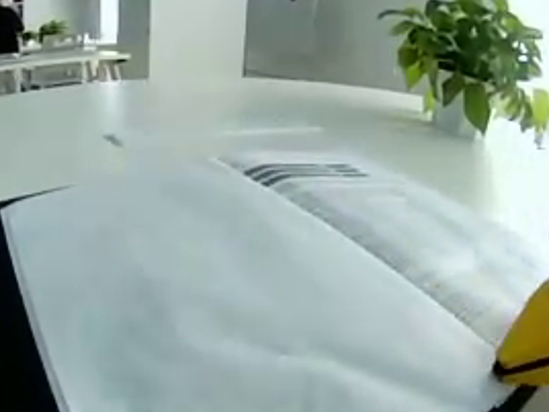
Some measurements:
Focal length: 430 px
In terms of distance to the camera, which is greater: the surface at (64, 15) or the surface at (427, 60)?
The surface at (64, 15).
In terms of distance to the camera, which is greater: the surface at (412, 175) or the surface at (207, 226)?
The surface at (412, 175).
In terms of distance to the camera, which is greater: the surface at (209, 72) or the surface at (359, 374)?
The surface at (209, 72).
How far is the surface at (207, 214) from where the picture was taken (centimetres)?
28 centimeters.
